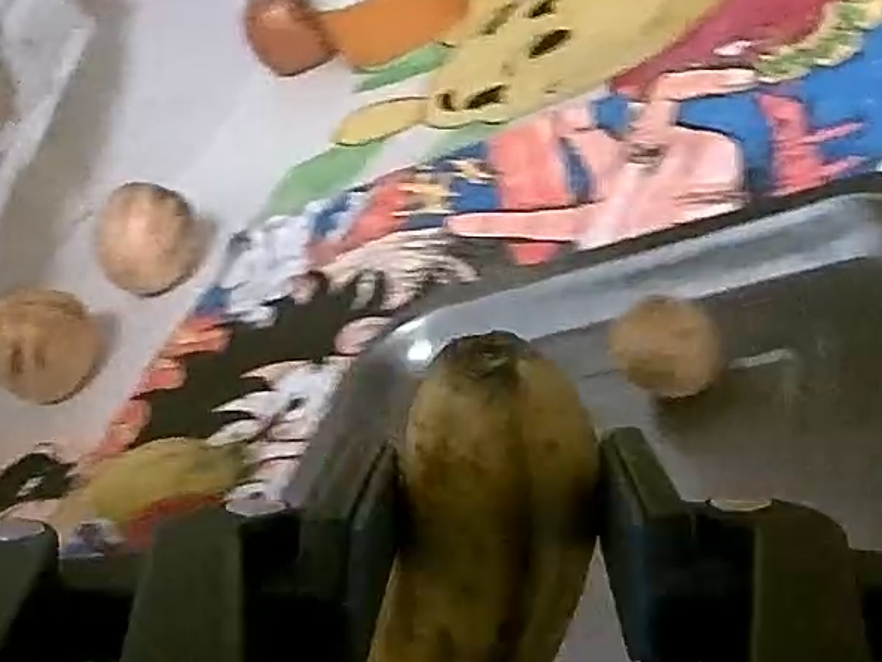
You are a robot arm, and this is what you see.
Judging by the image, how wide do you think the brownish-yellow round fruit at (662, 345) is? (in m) I'd put it at 0.029 metres.
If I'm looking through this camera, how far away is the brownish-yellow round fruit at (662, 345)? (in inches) It's roughly 11.2 inches from the lens.
